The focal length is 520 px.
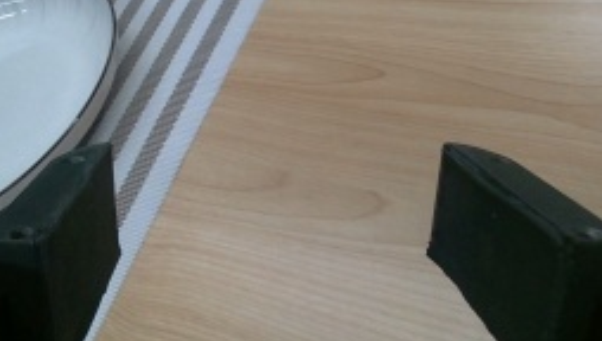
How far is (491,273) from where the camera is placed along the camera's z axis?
8.8cm

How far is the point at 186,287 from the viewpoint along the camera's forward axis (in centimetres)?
20.6

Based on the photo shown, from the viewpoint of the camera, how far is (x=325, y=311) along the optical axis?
190 millimetres

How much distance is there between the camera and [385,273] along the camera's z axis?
0.630ft

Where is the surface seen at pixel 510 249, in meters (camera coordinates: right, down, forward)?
(0.031, 0.012, 0.083)

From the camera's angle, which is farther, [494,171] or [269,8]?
[269,8]

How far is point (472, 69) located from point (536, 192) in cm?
15.4

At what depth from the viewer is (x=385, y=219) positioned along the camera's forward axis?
0.202m

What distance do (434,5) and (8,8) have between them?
259 mm

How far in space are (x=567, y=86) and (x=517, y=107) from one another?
2.0 cm

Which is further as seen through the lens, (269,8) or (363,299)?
(269,8)

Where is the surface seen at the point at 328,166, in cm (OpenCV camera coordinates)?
(1.1, -0.2, 21.9)

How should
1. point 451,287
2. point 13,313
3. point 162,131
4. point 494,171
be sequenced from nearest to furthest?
point 13,313 < point 494,171 < point 451,287 < point 162,131

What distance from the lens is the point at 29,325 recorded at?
67 millimetres

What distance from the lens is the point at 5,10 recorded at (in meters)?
0.307

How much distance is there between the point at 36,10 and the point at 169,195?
0.578ft

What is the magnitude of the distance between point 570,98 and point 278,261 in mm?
128

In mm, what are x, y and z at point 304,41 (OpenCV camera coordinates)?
(1, -65, 258)

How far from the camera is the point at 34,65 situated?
11.91 inches

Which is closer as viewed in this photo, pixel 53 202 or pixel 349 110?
pixel 53 202

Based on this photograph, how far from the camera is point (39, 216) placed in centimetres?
6.9

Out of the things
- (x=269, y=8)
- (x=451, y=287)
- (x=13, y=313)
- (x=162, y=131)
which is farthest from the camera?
(x=269, y=8)

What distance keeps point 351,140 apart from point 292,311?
2.96 inches
